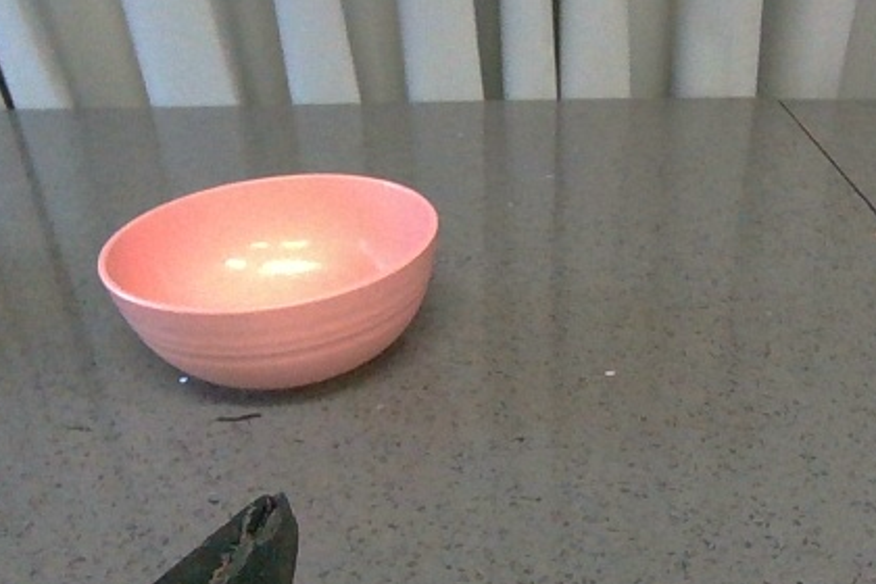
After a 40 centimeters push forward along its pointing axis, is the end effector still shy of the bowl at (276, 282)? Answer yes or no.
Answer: No.
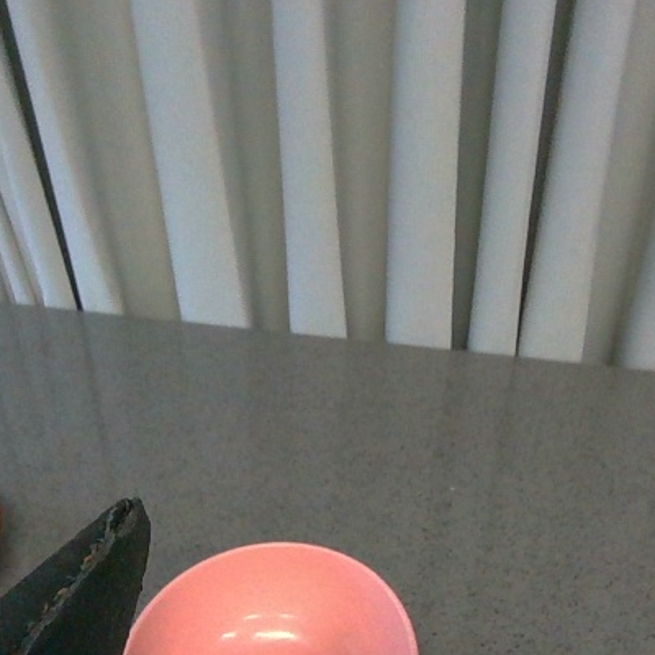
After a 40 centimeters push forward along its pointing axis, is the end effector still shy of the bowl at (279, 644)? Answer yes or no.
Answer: No.
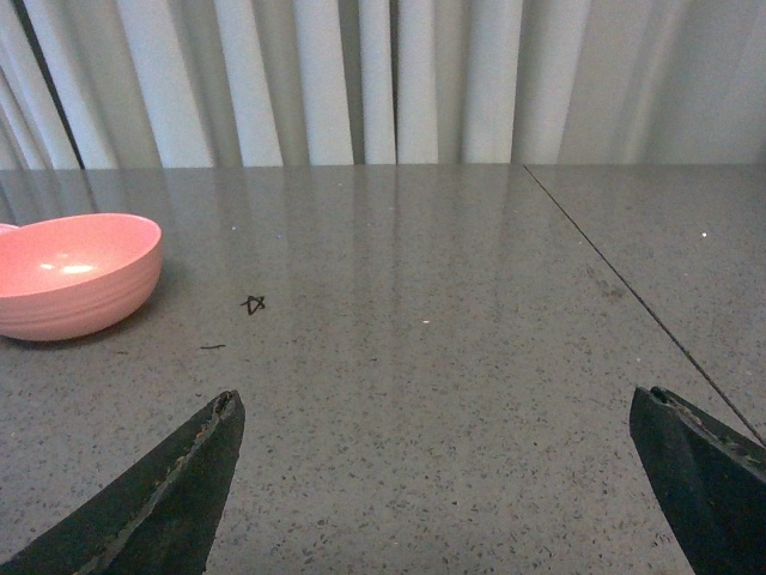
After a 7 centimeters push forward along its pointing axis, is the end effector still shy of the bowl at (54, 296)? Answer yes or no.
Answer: Yes.
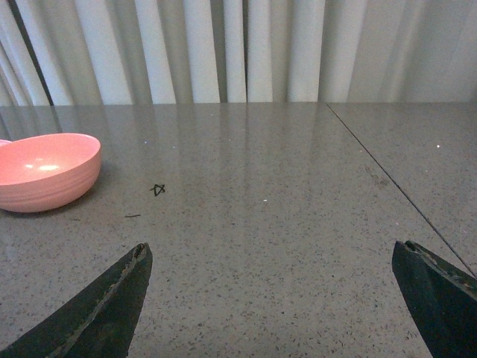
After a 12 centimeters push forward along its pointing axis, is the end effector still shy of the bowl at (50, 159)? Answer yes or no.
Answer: Yes.
